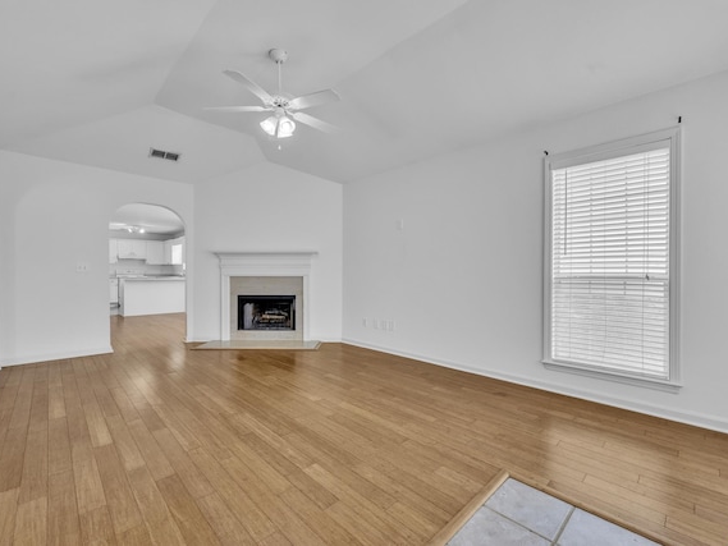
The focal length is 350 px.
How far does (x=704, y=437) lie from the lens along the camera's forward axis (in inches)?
92.2

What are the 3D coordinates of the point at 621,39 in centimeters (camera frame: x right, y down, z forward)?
(176, -160, 236)

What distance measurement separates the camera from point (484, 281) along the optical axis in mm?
3757

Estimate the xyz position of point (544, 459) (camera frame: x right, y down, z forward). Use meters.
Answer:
(1.09, 1.13, 2.09)

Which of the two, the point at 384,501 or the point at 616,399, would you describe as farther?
the point at 616,399

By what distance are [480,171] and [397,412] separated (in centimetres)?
261

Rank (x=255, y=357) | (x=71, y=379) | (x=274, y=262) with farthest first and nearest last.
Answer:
(x=274, y=262) > (x=255, y=357) > (x=71, y=379)

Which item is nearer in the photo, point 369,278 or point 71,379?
point 71,379

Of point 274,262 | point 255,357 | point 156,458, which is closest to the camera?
point 156,458

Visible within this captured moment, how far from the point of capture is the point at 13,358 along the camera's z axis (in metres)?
4.20

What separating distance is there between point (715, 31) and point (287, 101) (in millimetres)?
2899

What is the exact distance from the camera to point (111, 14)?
2.24 m

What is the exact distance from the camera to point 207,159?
16.6ft

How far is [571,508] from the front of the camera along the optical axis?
5.49ft

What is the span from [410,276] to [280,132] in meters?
2.40

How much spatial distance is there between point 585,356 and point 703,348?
0.78 m

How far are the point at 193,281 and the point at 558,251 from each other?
16.5ft

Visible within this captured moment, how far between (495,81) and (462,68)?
0.31 m

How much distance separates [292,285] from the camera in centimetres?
558

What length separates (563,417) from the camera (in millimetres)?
2690

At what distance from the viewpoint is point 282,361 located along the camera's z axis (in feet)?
14.5

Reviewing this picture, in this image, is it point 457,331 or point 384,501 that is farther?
point 457,331

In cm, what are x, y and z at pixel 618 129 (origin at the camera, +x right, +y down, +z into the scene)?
(211, -119, 285)
